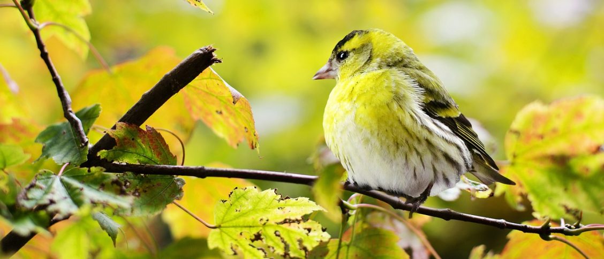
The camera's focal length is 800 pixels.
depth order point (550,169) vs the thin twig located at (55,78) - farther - point (550,169)
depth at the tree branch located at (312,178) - 12.7 inches
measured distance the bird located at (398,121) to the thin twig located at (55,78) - 7.0 inches
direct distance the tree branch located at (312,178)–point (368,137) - 4.1 inches
